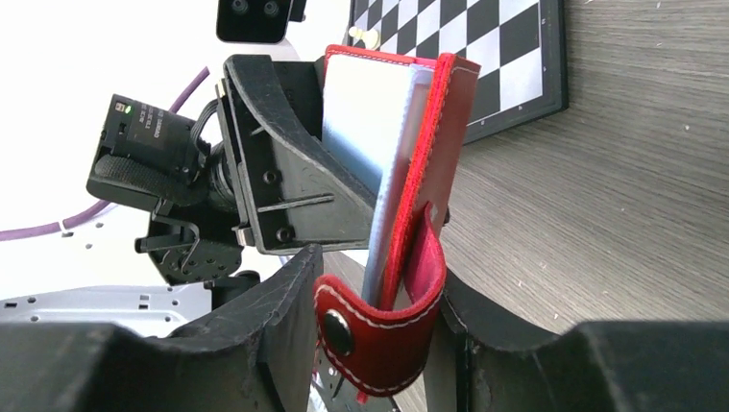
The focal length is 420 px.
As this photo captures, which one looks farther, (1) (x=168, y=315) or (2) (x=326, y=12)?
(2) (x=326, y=12)

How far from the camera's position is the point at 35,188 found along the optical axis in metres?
0.61

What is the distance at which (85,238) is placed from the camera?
32.9 centimetres

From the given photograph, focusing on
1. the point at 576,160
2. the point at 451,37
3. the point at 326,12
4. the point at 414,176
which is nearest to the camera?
the point at 414,176

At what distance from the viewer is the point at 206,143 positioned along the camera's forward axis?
28.8cm

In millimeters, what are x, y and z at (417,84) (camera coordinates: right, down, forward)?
(15, -34, 116)

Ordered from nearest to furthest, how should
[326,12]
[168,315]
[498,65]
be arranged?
[498,65] < [168,315] < [326,12]

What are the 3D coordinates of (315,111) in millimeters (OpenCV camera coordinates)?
(-27, -52, 229)

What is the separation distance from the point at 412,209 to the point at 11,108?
2.183 ft

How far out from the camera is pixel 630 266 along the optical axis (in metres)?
0.23

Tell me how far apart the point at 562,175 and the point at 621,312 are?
0.308 ft

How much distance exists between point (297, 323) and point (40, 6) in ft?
2.11

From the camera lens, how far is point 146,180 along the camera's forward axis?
0.868 feet

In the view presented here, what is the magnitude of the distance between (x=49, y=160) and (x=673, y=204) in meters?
0.73

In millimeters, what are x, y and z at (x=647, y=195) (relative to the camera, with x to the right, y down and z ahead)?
(158, -6, 225)

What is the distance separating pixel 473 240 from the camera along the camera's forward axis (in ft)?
1.10

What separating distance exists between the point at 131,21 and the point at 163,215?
1.350ft

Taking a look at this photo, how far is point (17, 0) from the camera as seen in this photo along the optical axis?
517 millimetres

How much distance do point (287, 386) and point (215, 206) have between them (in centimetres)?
24.4

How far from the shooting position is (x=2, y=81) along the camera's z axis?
0.54 m

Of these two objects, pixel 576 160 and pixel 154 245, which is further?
pixel 154 245

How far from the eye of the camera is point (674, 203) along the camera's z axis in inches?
8.37
